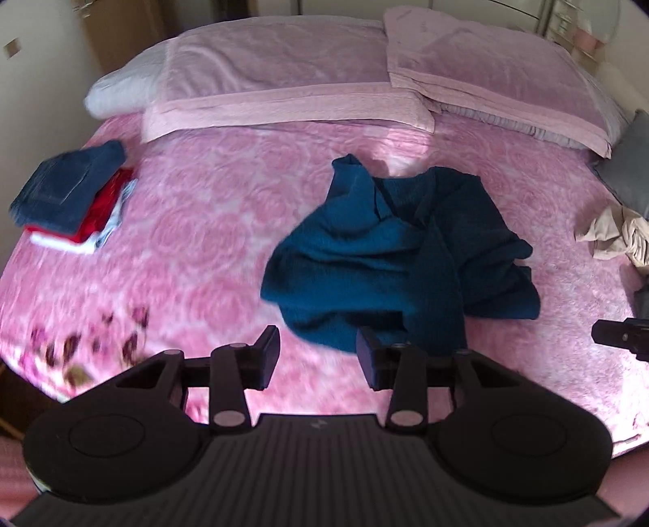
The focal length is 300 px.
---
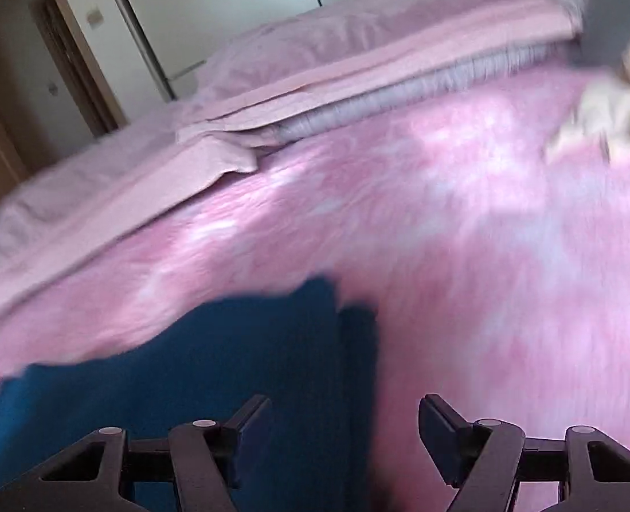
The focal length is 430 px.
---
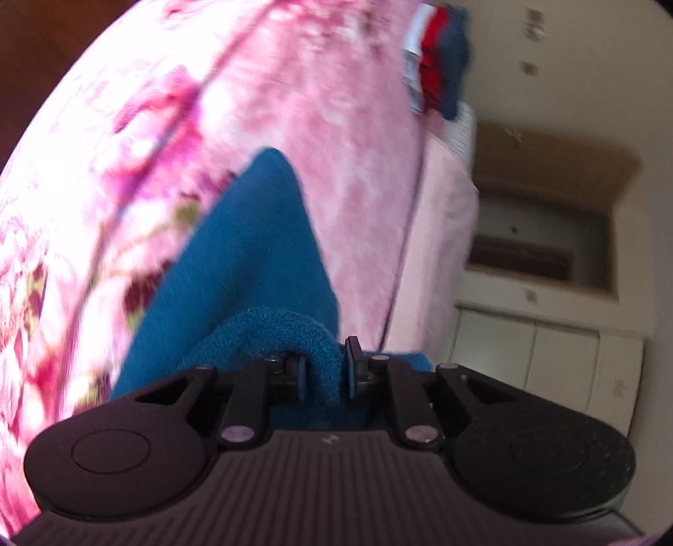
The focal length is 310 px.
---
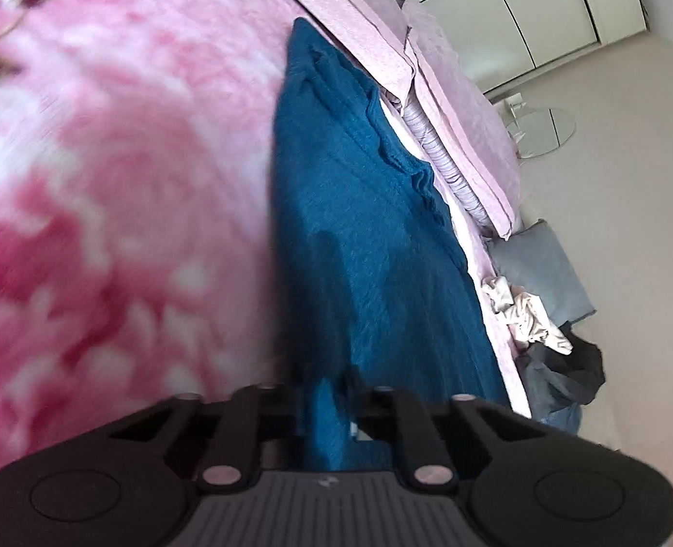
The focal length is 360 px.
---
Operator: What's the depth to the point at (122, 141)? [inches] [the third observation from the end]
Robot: I'd say 29.6 inches.
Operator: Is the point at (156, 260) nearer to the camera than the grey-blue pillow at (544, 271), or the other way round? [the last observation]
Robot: The point at (156, 260) is nearer.
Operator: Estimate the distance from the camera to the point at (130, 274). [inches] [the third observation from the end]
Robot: Looks like 22.1 inches.
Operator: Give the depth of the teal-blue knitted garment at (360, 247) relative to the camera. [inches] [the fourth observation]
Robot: Roughly 9.9 inches from the viewpoint.
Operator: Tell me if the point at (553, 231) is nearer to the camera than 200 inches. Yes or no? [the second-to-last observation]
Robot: Yes
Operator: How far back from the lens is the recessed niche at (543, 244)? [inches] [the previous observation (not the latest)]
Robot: I'd estimate 113.7 inches.
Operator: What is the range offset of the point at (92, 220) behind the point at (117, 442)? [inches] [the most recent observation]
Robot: That's about 1.5 inches.
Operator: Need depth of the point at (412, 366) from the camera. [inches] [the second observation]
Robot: The camera is 9.0 inches from the point at (412, 366).
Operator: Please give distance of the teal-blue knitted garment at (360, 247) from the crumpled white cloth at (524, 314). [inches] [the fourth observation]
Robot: My estimate is 32.5 inches.
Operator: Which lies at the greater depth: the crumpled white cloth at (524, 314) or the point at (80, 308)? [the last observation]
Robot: The farther one is the crumpled white cloth at (524, 314).
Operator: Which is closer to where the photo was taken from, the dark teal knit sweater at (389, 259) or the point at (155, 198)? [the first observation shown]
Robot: Pretty sure it's the dark teal knit sweater at (389, 259).
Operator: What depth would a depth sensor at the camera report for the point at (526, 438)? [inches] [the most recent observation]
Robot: About 2.8 inches from the camera.
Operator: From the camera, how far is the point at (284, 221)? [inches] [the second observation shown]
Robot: 19.2 inches from the camera.
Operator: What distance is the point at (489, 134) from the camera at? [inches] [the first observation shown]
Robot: 26.8 inches from the camera.
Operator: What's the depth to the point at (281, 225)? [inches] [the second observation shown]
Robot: Depth: 18.9 inches.
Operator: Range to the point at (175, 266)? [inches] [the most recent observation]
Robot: Looks like 4.8 inches.
